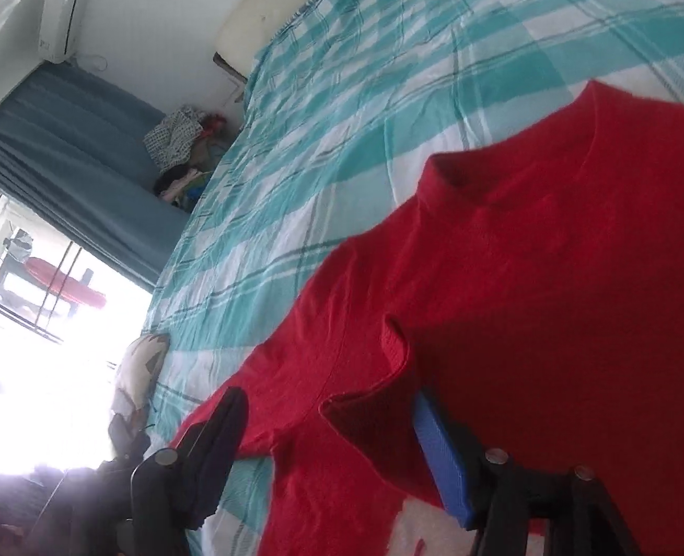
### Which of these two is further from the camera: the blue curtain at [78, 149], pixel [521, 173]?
The blue curtain at [78, 149]

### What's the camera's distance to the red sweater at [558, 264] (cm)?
12.8 centimeters

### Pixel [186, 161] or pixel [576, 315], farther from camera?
Pixel [186, 161]

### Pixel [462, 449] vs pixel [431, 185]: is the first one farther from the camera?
No

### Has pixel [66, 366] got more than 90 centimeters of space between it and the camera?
Yes

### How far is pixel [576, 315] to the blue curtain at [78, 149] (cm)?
244.1 centimeters

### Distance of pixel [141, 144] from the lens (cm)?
189.3 centimeters

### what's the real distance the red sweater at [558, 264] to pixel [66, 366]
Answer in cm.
282.5 centimeters

